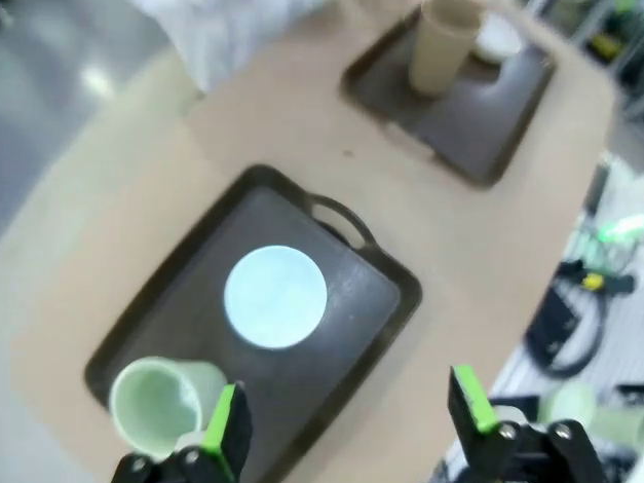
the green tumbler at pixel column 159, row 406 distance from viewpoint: 35.5 centimeters.
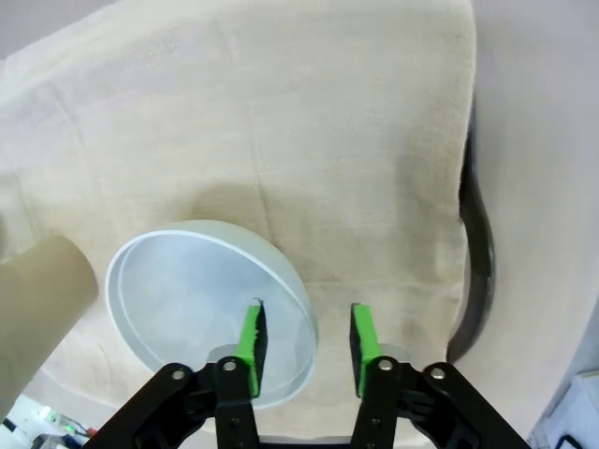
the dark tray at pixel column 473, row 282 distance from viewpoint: 15.2 centimeters.
